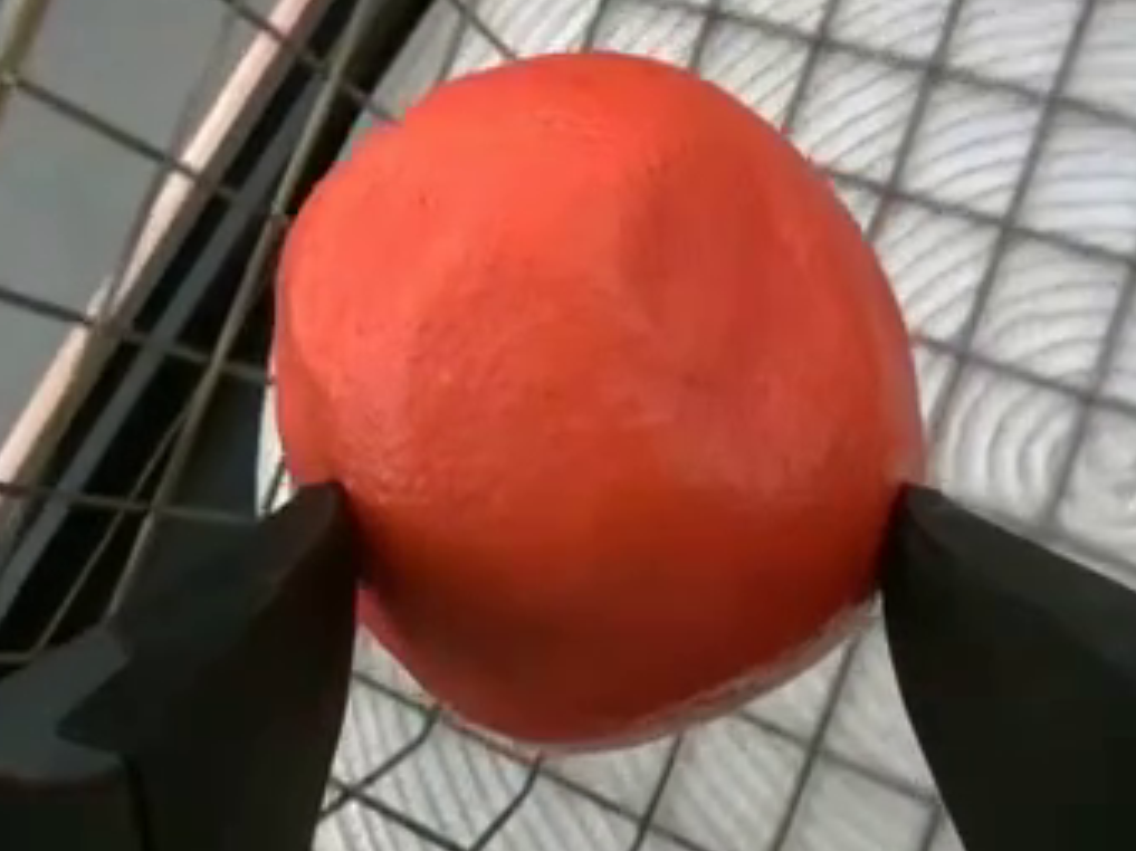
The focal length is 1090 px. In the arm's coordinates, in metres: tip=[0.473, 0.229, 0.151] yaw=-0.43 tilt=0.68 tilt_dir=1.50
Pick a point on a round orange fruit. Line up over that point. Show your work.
Round orange fruit: at (598, 390)
Going straight down, the gripper lands at: (622, 534)
Offset right in the image ≈ 0.003 m
Offset up in the image ≈ 0.009 m
Image right, in the arm's axes = (cos(yaw), sin(yaw)) = (cos(-0.43), sin(-0.43)) = (0.909, -0.417)
Image up, in the arm's axes = (-sin(yaw), cos(yaw)) = (0.417, 0.909)
Move = offset right × image right + offset up × image up = 0.003 × (0.909, -0.417) + 0.009 × (0.417, 0.909) = (0.006, 0.007) m
Target = tip + move = (0.473, 0.229) + (0.006, 0.007) = (0.479, 0.236) m
Length of the move = √(0.006² + 0.007²) = 0.009 m
Lined up to begin with (within 0.02 m)? 0.009 < 0.02, so yes
